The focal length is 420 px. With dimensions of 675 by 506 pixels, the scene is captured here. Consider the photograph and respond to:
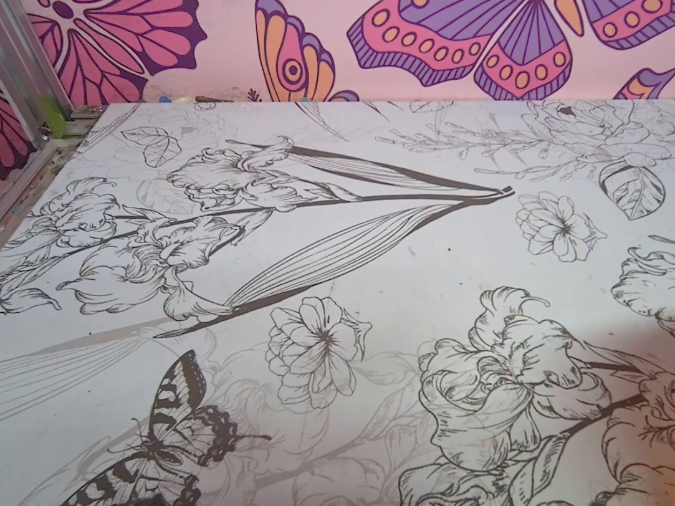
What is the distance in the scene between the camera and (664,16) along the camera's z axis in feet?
1.163

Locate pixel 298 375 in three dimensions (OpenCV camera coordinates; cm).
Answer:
(-1.9, 5.9, 21.2)

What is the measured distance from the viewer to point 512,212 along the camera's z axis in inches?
11.04

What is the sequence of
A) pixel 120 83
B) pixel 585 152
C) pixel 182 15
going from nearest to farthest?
pixel 585 152, pixel 182 15, pixel 120 83

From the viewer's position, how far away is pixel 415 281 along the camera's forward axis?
245 mm

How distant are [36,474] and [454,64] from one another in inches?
16.09

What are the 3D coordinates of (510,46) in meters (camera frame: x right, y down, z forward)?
(0.159, -0.176, 0.383)

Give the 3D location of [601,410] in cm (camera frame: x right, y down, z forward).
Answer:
(12.6, 7.0, 18.2)

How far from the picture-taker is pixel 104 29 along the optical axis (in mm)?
432

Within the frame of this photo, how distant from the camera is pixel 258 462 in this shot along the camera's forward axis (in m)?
0.186

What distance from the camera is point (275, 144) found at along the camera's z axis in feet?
1.186

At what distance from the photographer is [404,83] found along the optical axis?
414mm

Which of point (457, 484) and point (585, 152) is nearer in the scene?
point (457, 484)

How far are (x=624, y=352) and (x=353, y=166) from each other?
0.721 feet

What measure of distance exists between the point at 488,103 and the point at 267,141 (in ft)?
0.664

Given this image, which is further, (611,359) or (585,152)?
(585,152)

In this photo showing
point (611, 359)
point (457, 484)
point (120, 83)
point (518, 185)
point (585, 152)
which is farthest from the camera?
point (120, 83)

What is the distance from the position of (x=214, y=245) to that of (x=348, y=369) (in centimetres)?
12.8

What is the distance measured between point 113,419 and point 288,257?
123 mm

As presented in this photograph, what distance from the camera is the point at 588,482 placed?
16.2 cm

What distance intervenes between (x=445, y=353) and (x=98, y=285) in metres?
0.211

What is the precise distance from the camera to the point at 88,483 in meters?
0.188

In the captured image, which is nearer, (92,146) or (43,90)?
(92,146)
